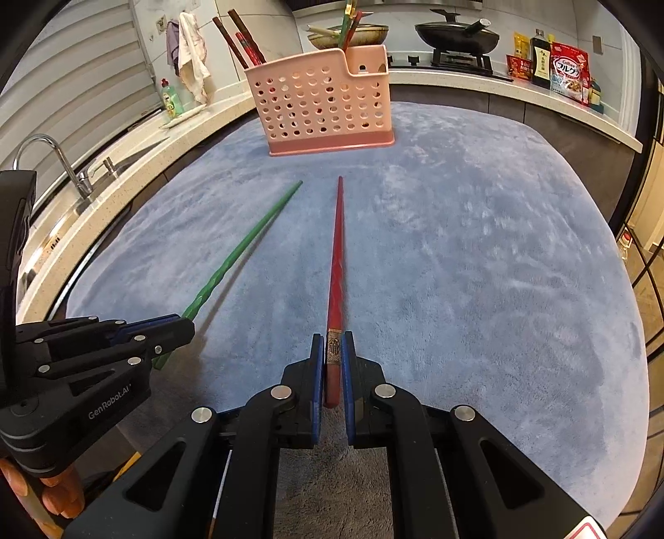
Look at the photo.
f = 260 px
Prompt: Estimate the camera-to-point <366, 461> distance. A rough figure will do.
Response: 108 mm.

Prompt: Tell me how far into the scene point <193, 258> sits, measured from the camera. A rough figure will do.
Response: 229 mm.

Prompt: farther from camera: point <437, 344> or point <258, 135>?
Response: Point <258, 135>.

